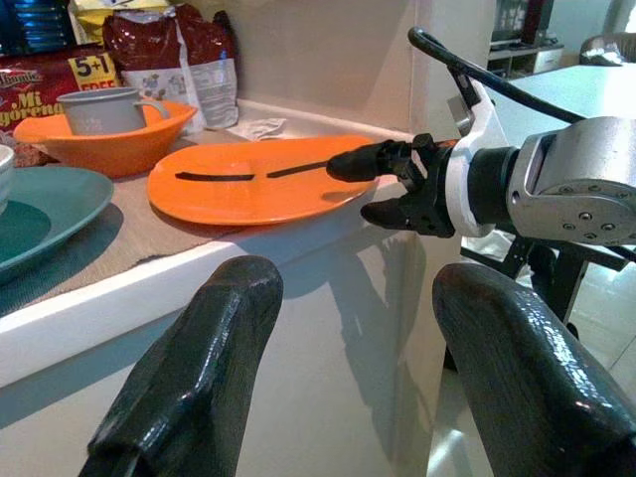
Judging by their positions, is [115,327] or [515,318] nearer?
[515,318]

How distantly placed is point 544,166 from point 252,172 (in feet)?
0.89

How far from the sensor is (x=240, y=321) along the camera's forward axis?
0.07m

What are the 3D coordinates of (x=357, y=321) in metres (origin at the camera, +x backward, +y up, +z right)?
(-0.452, -0.091, 0.038)

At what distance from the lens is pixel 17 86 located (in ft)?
1.57

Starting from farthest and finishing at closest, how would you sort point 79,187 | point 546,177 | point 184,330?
point 79,187, point 546,177, point 184,330

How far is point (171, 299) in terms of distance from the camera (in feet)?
0.90

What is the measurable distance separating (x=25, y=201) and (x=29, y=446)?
200 millimetres

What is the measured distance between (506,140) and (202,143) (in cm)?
40.4

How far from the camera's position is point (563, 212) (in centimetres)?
20.3

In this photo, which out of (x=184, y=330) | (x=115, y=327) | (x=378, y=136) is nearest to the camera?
(x=184, y=330)

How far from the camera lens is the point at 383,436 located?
2.012ft

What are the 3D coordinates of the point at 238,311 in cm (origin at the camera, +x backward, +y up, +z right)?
(-7.4, -1.3, -1.6)

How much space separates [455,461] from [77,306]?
3.172 ft

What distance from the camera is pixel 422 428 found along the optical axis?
25.56 inches

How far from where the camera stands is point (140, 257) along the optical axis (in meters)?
0.28

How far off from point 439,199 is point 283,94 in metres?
0.39

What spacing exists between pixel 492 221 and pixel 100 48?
0.55 metres

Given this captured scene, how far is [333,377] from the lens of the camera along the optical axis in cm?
46.7

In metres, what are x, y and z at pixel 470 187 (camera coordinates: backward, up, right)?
(-0.241, 0.032, 0.088)

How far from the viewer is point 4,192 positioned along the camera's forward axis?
25.5cm

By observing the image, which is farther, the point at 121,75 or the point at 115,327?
the point at 121,75

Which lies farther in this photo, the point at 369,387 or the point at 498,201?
the point at 369,387
